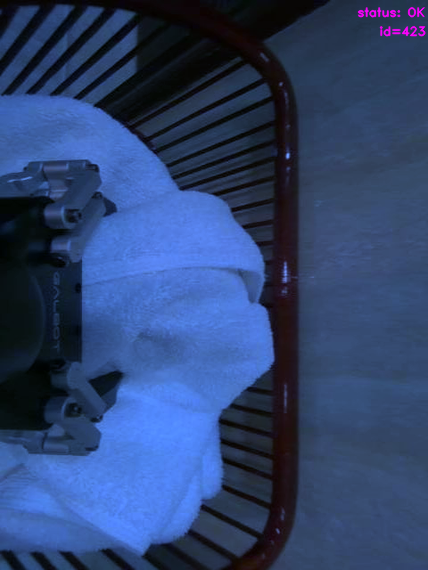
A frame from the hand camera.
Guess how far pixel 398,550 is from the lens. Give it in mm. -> 187
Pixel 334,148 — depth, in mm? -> 230
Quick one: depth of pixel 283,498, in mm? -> 208
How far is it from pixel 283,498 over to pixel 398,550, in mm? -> 60
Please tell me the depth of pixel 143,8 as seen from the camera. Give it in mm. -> 185
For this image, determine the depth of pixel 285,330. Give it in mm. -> 225
